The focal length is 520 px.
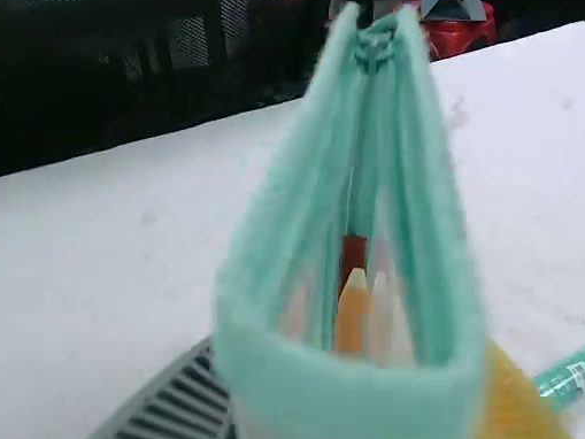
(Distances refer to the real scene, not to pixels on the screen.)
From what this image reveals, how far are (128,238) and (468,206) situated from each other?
251 millimetres

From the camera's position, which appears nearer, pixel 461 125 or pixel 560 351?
pixel 560 351

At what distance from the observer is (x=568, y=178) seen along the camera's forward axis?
15.73 inches

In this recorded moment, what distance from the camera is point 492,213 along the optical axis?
37.5 centimetres

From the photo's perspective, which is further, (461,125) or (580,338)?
(461,125)

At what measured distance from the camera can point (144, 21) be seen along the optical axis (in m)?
0.549

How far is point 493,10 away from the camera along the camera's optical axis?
5.522ft

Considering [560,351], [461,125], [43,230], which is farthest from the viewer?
[461,125]

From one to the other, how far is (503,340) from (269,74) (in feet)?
1.611

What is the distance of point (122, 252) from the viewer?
1.221 ft

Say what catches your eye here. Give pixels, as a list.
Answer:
- orange pencil (352, 312)

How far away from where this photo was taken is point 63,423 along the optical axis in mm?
278

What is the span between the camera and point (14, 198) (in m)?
0.428

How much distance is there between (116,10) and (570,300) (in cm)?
48.3

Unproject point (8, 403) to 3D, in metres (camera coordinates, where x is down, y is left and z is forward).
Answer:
(0.098, 0.151, 0.288)

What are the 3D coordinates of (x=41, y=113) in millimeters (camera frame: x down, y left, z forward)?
(-120, 282, 600)

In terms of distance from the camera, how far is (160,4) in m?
0.539

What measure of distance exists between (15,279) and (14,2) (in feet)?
0.910
